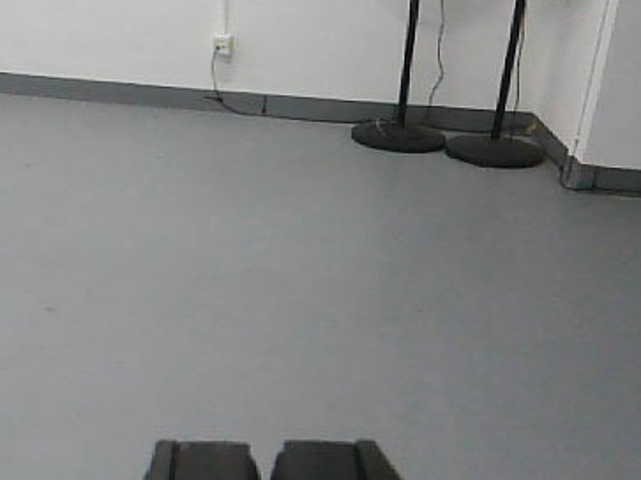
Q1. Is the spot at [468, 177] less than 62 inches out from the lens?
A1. Nope.

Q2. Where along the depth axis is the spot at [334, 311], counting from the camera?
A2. About 2202 millimetres.

